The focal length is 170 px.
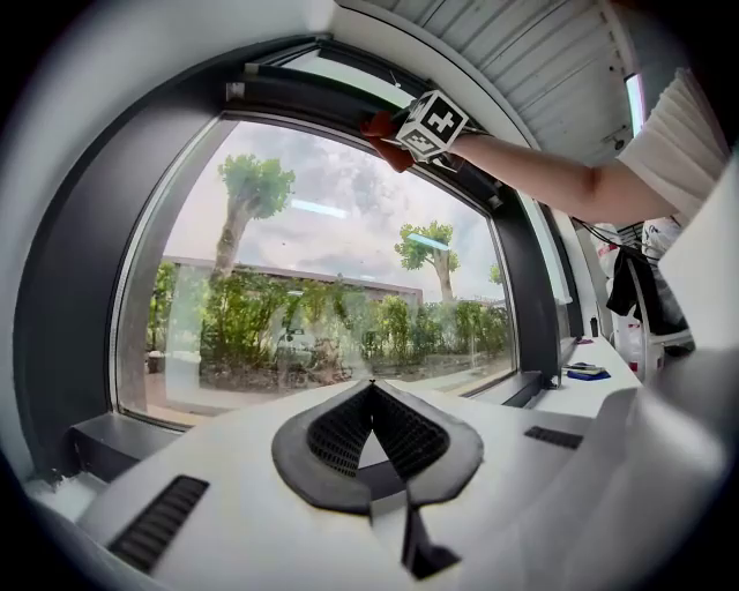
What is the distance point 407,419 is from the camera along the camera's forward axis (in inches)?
2.88

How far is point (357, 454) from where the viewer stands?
8.4 centimetres

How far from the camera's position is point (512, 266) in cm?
48.7

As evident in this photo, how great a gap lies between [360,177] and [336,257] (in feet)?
0.688

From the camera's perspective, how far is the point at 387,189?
0.377m

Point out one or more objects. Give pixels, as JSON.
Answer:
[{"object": "glass", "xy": [323, 289]}, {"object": "cloth", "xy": [385, 129]}]

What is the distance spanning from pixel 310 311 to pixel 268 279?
0.269 ft

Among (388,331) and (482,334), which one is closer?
(388,331)

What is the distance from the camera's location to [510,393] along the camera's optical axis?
0.955 feet

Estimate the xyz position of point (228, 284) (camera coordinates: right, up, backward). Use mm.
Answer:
(-214, 13, -221)

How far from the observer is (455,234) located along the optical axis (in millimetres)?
455

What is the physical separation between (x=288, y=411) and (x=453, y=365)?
39.9 cm

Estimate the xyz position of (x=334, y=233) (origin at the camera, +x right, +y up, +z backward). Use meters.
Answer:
(-0.065, 0.109, -0.307)

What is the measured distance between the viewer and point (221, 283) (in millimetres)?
216

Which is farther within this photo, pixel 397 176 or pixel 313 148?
pixel 397 176

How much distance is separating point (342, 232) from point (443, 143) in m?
0.224

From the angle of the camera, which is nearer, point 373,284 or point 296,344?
point 296,344

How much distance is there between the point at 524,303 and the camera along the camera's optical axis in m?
0.441
